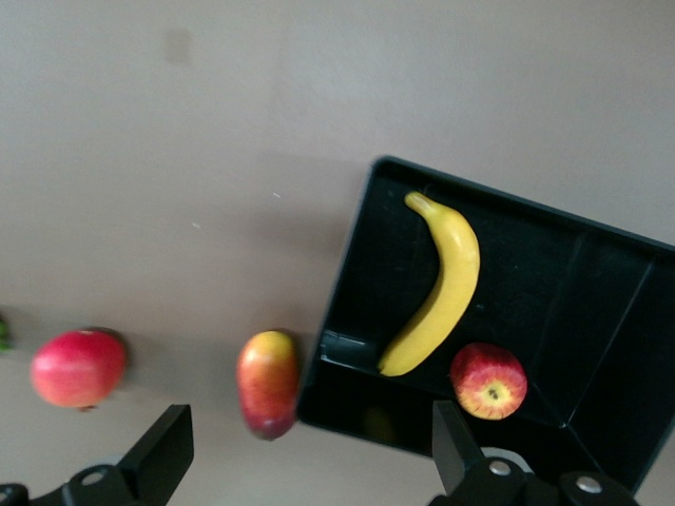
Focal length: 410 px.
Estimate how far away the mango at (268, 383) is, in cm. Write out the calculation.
Physical size: about 11.3 cm
Opposite edges: (268, 331), (268, 440)
Size in pixels = 440 - 331 = 109 px
Depth = focal length * physical size / size in pixels = 410 * 11.3 / 109 = 42.5 cm
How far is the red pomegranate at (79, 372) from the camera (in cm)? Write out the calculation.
Physical size: about 7.9 cm
Opposite edges: (79, 329), (79, 408)
Size in pixels = 408 - 329 = 79 px
Depth = focal length * physical size / size in pixels = 410 * 7.9 / 79 = 41.0 cm
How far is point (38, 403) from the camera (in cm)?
48.1
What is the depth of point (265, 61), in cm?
37.4
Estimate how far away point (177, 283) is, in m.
0.434
